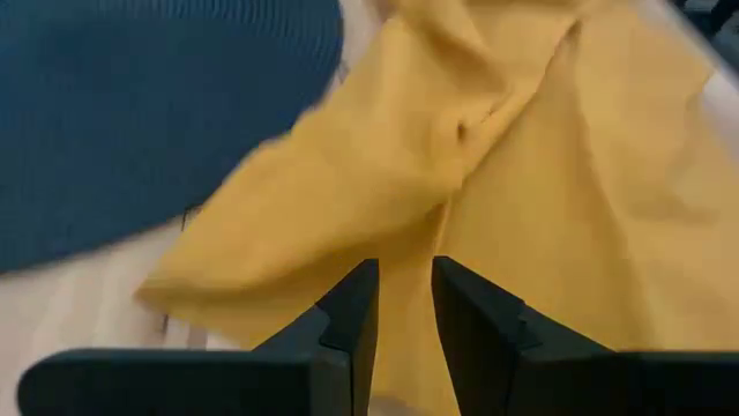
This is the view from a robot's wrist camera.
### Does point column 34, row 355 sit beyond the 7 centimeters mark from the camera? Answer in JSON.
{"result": true}

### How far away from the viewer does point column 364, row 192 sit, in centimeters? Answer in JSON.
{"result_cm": 16.5}

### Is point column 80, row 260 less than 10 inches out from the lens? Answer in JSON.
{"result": true}

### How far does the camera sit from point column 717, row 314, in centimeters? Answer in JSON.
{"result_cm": 17.7}

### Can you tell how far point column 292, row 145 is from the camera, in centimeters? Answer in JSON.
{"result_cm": 18.2}

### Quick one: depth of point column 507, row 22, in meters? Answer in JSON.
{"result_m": 0.297}

